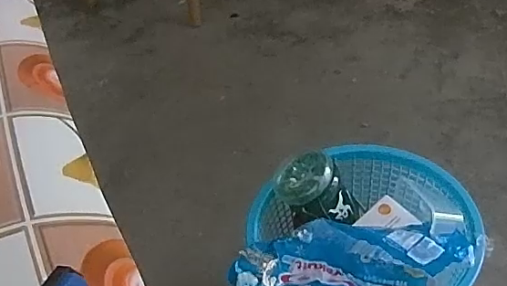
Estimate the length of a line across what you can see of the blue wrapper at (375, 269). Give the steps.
Actual size ≈ 22.0 cm
Edge pixels: (233, 264), (461, 273)
Apparent size = √((461 - 233)² + (273 - 264)²) = 228 px
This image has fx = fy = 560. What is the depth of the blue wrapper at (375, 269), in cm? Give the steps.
Distance = focal length × actual size / apparent size = 560 × 22.0 / 228 = 54.0 cm
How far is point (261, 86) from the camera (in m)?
1.100
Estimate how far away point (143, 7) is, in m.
1.351
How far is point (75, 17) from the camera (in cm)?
132.6
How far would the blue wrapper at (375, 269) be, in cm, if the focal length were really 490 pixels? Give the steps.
Distance = focal length × actual size / apparent size = 490 × 22.0 / 228 = 47.3 cm
